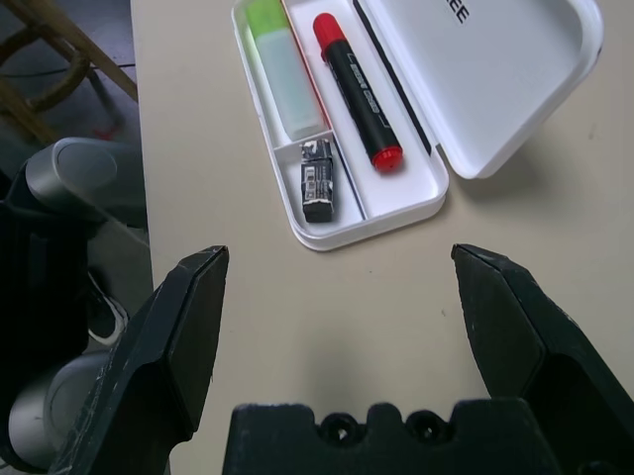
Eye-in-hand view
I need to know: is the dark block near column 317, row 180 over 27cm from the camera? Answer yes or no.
No.
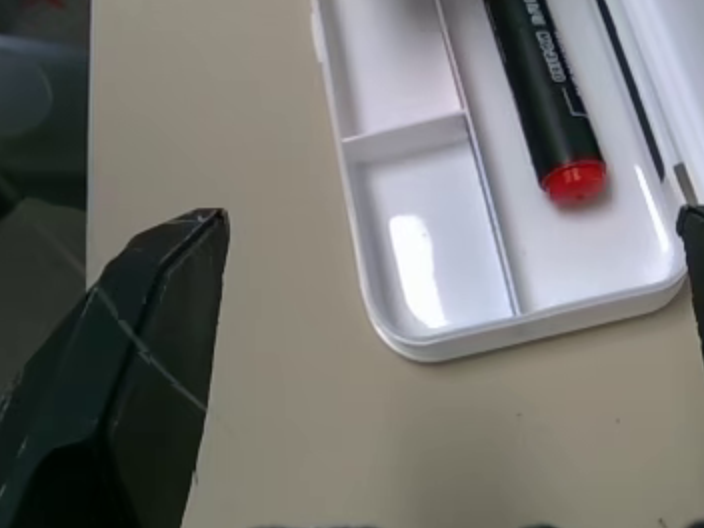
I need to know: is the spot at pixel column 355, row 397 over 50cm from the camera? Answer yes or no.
No.
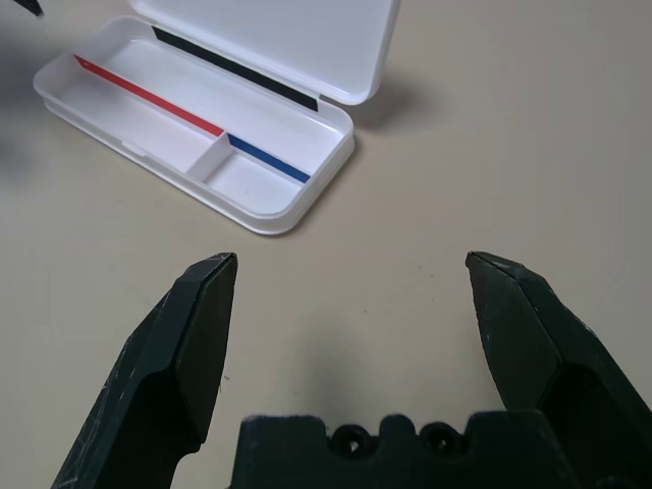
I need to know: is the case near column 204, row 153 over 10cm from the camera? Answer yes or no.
Yes.
